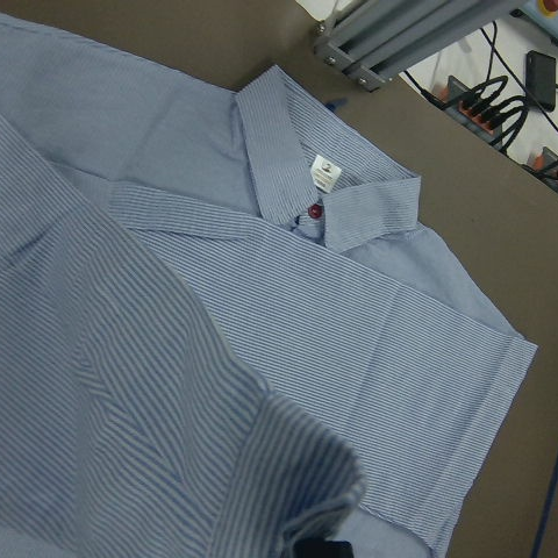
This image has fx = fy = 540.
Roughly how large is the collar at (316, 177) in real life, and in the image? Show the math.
Actual size ~ 15.8 cm
Endpoints: (242, 120), (387, 233)
Apparent size = sqrt((387 - 242)**2 + (233 - 120)**2) = 184 px
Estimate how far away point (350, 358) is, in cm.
45.7
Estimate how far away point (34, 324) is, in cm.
32.3
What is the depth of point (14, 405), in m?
0.318
